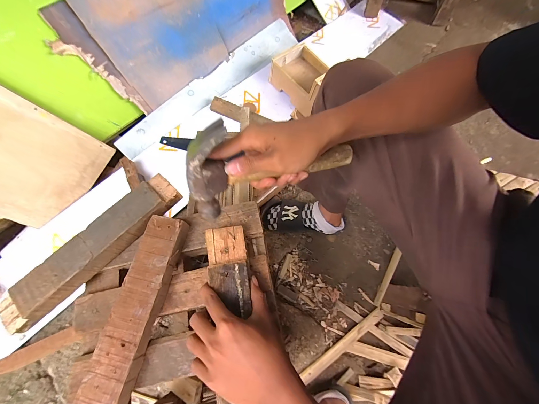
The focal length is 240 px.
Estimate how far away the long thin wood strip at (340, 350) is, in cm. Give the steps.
Edge pixels: (302, 381), (382, 312)
Real size parallel to the image plane ~ 30.6 cm
Apparent size = sqrt((382 - 302)**2 + (381 - 312)**2) = 106 px
Distance from the camera = focal length * real size / apparent size = 240 * 30.6 / 106 = 69.3 cm
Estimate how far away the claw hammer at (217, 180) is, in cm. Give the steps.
Edge pixels: (197, 208), (350, 146)
Real size parallel to the image plane ~ 20.5 cm
Apparent size = sqrt((350 - 197)**2 + (208 - 146)**2) = 165 px
Distance from the camera = focal length * real size / apparent size = 240 * 20.5 / 165 = 29.8 cm
